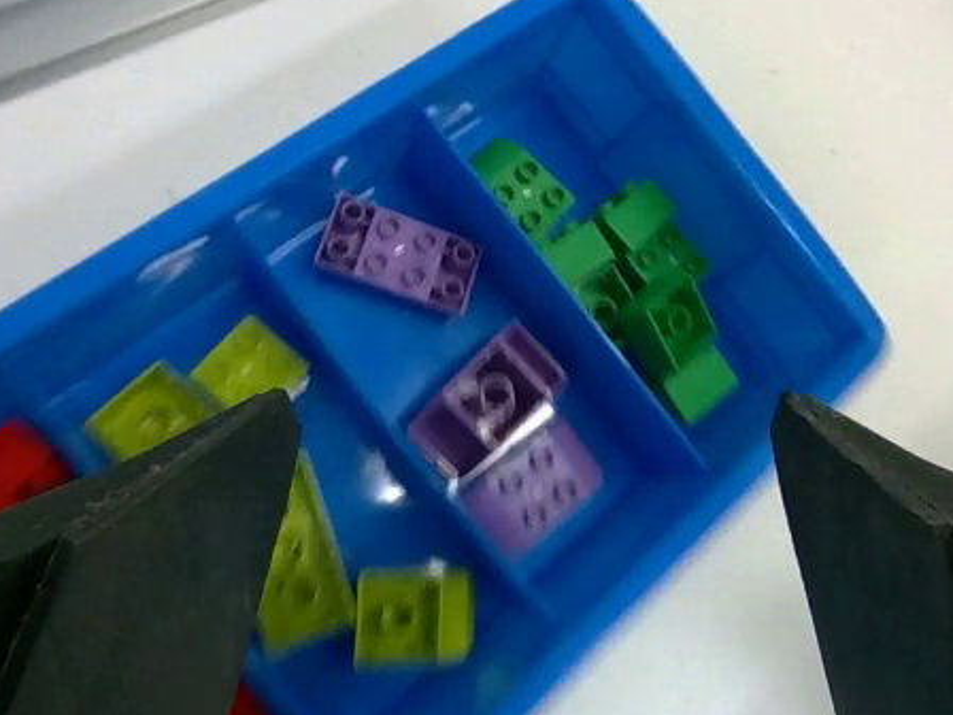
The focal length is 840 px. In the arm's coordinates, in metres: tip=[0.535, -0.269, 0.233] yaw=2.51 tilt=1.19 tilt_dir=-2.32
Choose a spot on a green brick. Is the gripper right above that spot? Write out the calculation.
Green brick: at (413, 611)
Where the gripper would land: (419, 495)
Error right in the picture ~ 0.001 m
Error up in the picture ~ -0.042 m
Picture right, in the arm's axes = (cos(yaw), sin(yaw)) = (cos(2.51), sin(2.51)) = (-0.807, 0.590)
Picture up, in the arm's axes = (-sin(yaw), cos(yaw)) = (-0.590, -0.807)
Move = error right * picture right + error up * picture up = 0.001 * (-0.807, 0.590) + (-0.042) * (-0.590, -0.807) = (0.024, 0.034) m
Goal = tip + move = (0.535, -0.269) + (0.024, 0.034) = (0.559, -0.235) m
Length of the move = sqrt(0.024**2 + 0.034**2) = 0.042 m
Lined up (within 0.02 m)? 0.042 >= 0.02, so no
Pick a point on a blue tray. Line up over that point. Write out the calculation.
Blue tray: at (569, 73)
Where the gripper would land: (419, 495)
Error right in the picture ~ 0.059 m
Error up in the picture ~ 0.189 m
Picture right, in the arm's axes = (cos(yaw), sin(yaw)) = (cos(2.51), sin(2.51)) = (-0.807, 0.590)
Picture up, in the arm's axes = (-sin(yaw), cos(yaw)) = (-0.590, -0.807)
Move = error right * picture right + error up * picture up = 0.059 * (-0.807, 0.590) + 0.189 * (-0.590, -0.807) = (-0.159, -0.118) m
Goal = tip + move = (0.535, -0.269) + (-0.159, -0.118) = (0.376, -0.387) m
Length of the move = sqrt((-0.159)**2 + (-0.118)**2) = 0.198 m
Lined up before moving (within 0.02 m)? 0.198 >= 0.02, so no
